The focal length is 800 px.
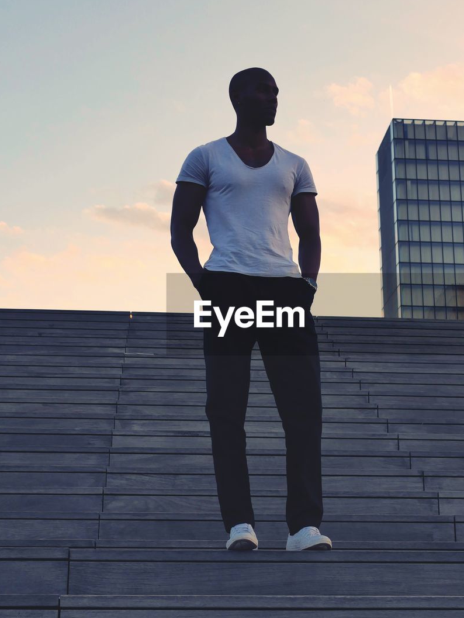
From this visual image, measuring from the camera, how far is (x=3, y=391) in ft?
17.7

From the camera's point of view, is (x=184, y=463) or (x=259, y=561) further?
(x=184, y=463)

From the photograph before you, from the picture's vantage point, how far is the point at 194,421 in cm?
483

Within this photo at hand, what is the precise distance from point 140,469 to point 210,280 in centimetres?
169

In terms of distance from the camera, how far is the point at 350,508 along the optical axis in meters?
3.60

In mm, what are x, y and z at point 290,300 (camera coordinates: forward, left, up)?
(2588, -189, 27)

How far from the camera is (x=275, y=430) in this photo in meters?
4.69

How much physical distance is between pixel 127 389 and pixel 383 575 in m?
3.42

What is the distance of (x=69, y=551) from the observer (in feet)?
7.54

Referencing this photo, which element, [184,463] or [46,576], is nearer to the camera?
[46,576]

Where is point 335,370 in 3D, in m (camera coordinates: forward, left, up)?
(6.00, -0.78, -0.47)

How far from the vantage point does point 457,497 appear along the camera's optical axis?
371 centimetres

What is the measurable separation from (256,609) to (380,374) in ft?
13.4

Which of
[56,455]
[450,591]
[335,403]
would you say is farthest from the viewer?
[335,403]

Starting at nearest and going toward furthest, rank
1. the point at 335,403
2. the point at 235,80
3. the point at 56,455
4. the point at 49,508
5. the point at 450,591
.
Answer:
the point at 450,591 → the point at 235,80 → the point at 49,508 → the point at 56,455 → the point at 335,403

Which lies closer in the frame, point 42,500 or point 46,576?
point 46,576

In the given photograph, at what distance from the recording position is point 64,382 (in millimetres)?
5615

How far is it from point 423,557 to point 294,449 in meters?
0.49

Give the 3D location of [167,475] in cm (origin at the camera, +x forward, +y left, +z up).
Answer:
(392, 32, -82)

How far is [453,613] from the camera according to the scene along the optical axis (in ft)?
6.67

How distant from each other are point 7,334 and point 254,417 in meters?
2.77

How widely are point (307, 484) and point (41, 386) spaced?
135 inches

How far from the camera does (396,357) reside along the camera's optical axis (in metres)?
6.57
